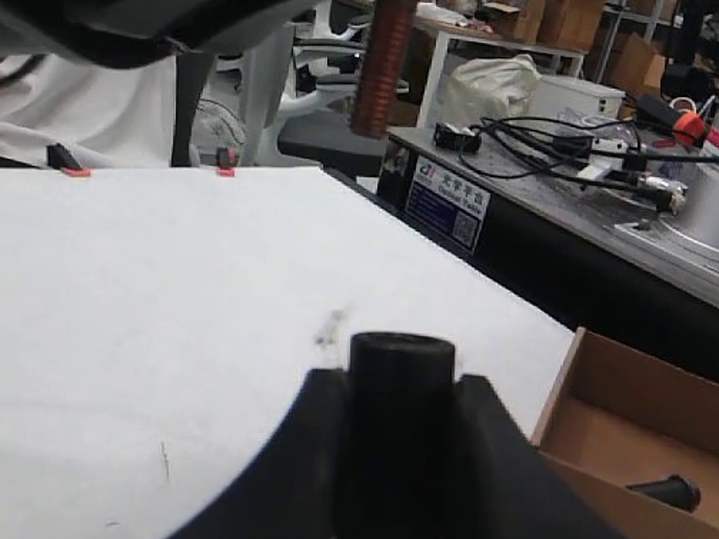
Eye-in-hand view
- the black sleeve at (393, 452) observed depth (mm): 111
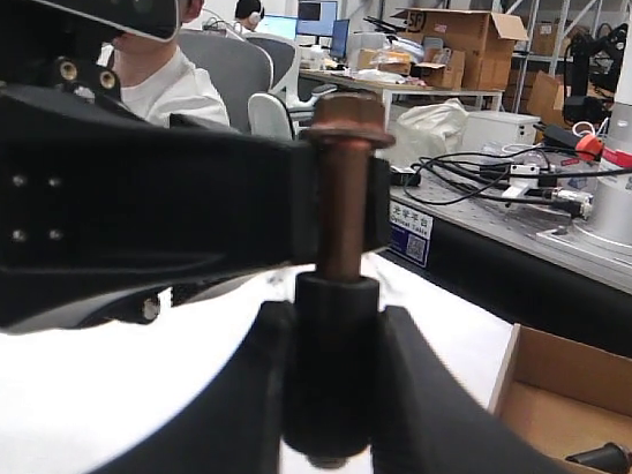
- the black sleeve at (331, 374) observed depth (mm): 110
